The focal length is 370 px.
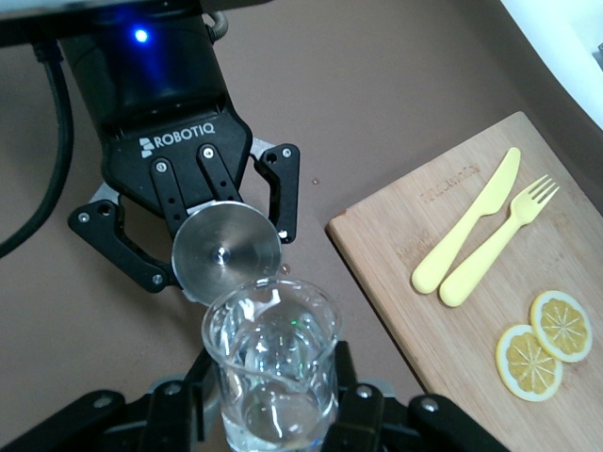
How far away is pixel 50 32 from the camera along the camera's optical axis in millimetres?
130

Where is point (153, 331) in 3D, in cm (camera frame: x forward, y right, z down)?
(26.9, -11.2, 7.7)

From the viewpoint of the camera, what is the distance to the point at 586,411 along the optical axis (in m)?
0.29

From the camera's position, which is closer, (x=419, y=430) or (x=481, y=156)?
(x=419, y=430)

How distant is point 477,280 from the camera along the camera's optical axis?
0.30 m

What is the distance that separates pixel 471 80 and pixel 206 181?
1.089 feet

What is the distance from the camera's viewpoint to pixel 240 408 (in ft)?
0.43

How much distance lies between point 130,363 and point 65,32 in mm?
215

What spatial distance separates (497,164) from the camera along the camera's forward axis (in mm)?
340

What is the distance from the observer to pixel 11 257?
10.45 inches

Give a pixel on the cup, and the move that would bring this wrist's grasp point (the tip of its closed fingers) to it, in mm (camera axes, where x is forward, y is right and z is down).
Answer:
[271, 367], offset (-25, -1, -6)

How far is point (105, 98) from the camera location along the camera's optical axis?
161 mm

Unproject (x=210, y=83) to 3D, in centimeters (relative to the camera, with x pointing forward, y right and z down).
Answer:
(17.3, -4.4, -6.9)

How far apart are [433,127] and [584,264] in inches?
7.33

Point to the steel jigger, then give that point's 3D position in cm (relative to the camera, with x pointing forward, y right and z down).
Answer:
(226,250), at (17.2, -3.6, 1.1)

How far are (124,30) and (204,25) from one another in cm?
3.9

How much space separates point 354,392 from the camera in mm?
115

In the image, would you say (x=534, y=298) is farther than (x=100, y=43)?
Yes

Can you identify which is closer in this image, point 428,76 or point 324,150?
point 324,150

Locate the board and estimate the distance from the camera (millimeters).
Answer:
(462, 339), 290 millimeters
